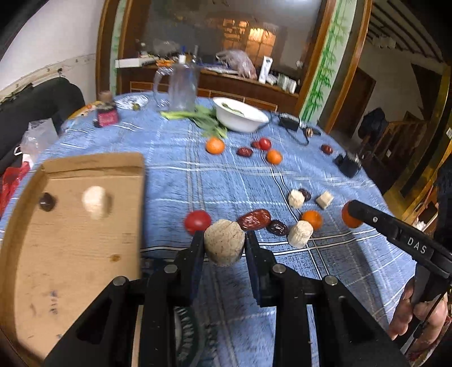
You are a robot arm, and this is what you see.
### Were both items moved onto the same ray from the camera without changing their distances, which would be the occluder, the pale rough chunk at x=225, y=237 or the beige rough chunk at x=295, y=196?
the pale rough chunk

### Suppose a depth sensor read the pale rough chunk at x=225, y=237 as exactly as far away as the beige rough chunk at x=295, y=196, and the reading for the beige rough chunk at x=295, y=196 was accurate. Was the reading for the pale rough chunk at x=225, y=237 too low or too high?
too high

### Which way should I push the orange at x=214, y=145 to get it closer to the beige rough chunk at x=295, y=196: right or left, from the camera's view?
right

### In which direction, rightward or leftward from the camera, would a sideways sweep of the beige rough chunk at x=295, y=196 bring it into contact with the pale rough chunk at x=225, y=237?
leftward

